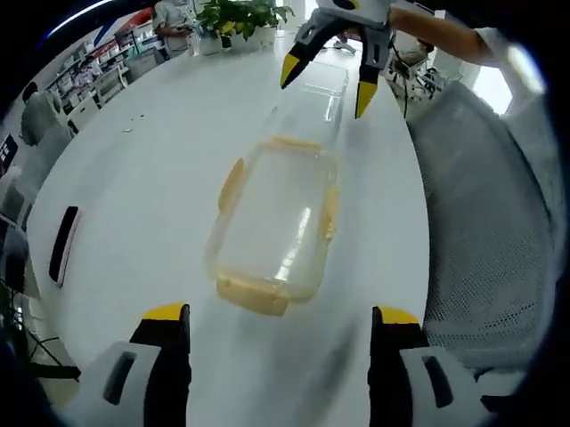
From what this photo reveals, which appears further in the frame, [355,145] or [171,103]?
[171,103]

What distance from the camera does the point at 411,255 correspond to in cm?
17.2

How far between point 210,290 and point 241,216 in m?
0.08

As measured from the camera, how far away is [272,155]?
229 millimetres

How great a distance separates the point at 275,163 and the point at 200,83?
395 mm

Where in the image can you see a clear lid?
(322,83)

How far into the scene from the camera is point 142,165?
23.2 cm

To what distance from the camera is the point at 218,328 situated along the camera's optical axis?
14.1 cm

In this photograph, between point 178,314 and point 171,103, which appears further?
point 171,103

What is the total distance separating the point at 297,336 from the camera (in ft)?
0.46

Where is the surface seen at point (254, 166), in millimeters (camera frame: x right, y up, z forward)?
(-34, 64, 220)

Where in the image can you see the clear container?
(272, 226)

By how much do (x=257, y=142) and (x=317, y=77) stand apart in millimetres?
310

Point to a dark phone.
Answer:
(61, 244)

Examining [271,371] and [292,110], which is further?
[292,110]

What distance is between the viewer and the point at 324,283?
0.529 feet

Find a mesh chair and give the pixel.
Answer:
[476,231]

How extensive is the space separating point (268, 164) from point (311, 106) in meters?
0.17

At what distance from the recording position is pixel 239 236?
180 millimetres

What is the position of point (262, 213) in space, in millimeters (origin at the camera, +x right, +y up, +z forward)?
(-21, 6, 191)

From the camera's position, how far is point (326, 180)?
0.21 m
